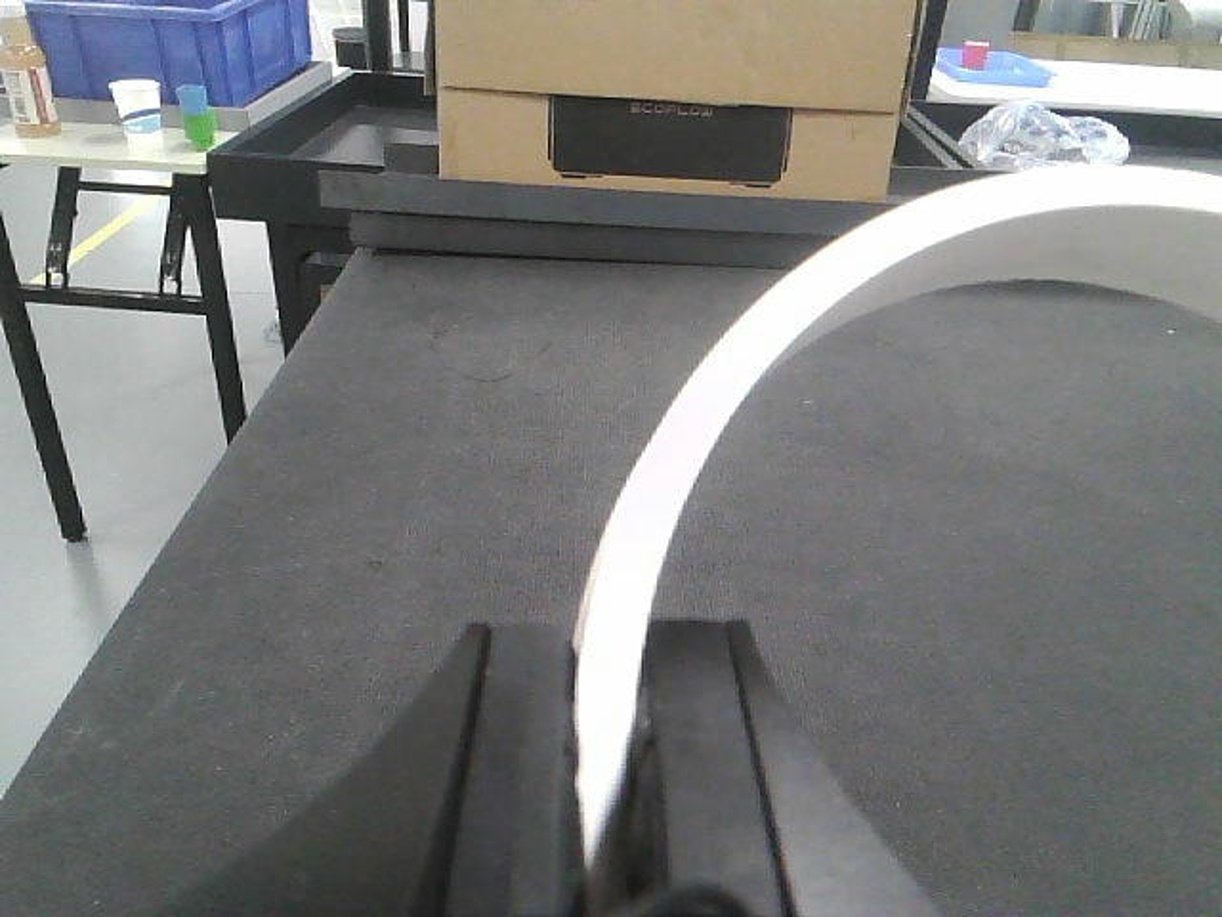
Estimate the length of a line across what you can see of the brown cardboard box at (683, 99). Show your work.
True span ≈ 45.8 cm
Edge pixels: (440, 99), (900, 99)
Span in pixels = 900 - 440 = 460 px
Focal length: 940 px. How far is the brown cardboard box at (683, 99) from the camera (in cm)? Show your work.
Depth = focal length * true span / span in pixels = 940 * 45.8 / 460 = 93.6 cm
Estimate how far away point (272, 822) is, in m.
0.414
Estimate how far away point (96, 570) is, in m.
1.880
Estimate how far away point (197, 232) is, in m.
1.456
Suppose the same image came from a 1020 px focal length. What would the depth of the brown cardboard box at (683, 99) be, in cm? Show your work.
Depth = focal length * true span / span in pixels = 1020 * 45.8 / 460 = 101.6 cm
